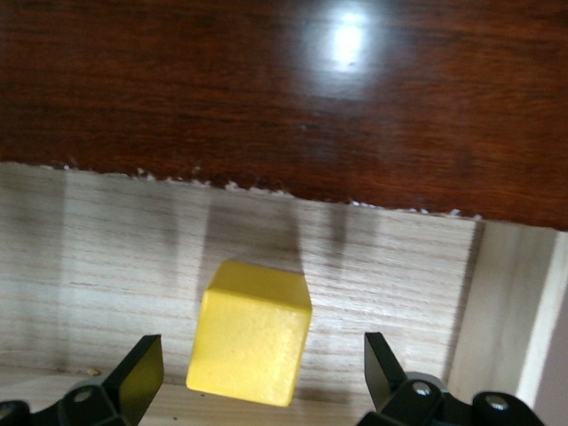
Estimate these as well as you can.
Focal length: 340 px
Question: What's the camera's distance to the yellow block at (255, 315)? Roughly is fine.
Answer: 6 inches.

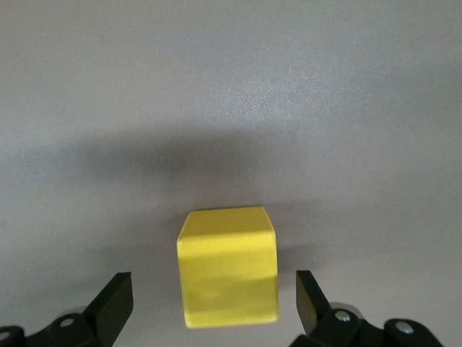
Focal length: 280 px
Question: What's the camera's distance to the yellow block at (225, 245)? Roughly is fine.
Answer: 6 inches.

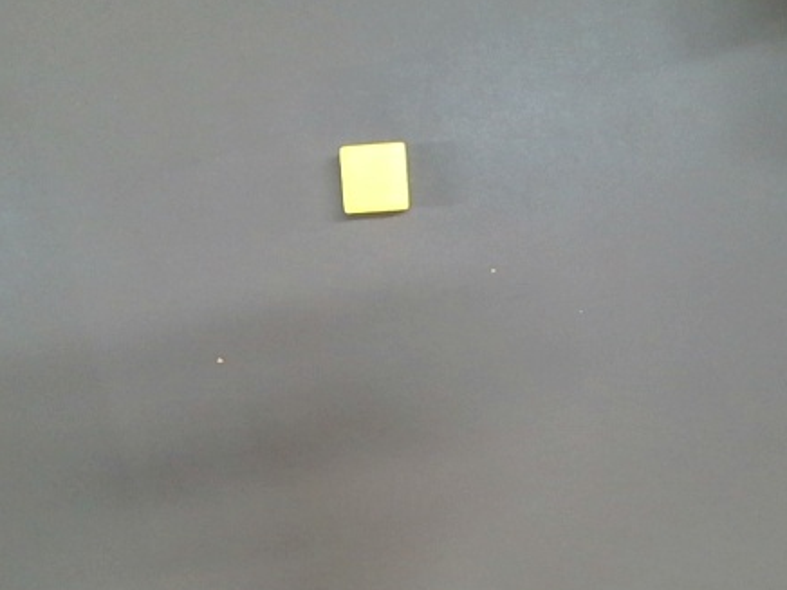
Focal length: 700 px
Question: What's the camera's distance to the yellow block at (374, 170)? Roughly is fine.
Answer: 21 inches.

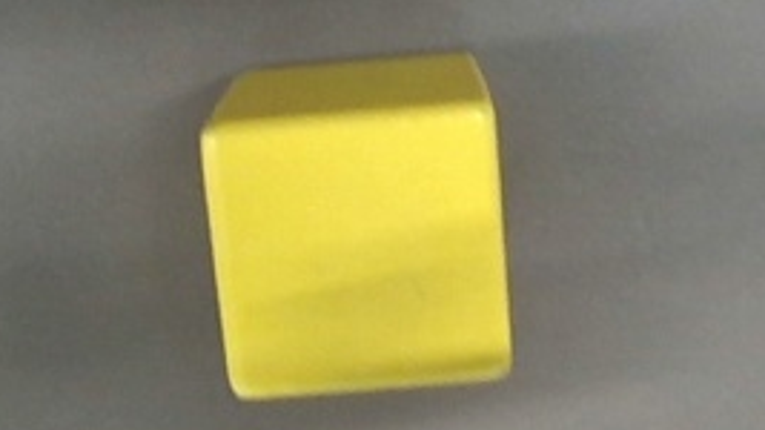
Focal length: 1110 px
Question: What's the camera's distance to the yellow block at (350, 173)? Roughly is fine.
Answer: 7 inches.

